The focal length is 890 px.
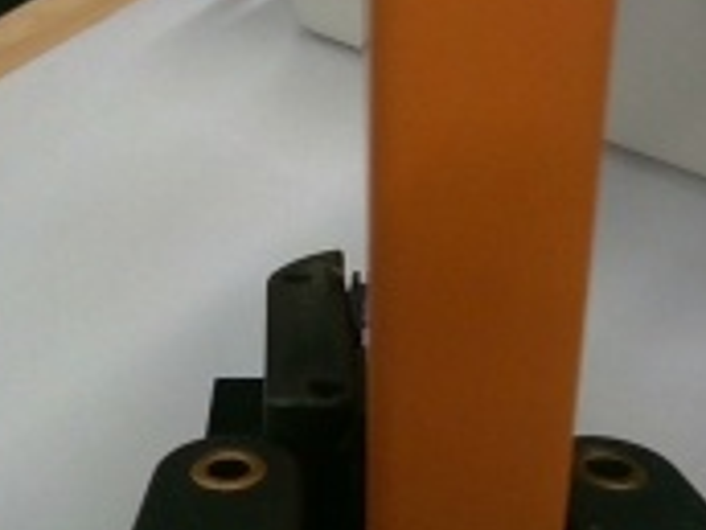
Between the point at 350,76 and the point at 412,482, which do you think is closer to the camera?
the point at 412,482

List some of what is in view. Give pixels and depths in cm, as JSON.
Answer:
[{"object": "case", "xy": [490, 256], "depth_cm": 5.9}]

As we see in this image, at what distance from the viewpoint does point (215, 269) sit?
0.297 m

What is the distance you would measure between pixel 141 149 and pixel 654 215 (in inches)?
7.56

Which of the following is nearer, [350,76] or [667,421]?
[667,421]

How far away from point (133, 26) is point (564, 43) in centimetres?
40.4

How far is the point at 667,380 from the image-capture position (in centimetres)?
24.5

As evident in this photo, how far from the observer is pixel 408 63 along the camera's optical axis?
0.182 ft

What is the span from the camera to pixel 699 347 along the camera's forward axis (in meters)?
0.252

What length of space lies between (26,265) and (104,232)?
0.030 metres

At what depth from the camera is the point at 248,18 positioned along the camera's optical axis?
0.415m

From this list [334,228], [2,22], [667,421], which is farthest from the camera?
[2,22]

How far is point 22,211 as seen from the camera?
333 millimetres

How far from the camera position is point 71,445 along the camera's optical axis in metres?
0.251

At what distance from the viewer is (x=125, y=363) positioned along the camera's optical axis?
0.892 feet

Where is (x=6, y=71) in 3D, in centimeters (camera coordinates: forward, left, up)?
(45.3, 18.0, 10.0)

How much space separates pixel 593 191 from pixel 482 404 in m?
0.016

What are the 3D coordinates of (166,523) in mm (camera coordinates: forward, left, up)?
(68, 15, -20)
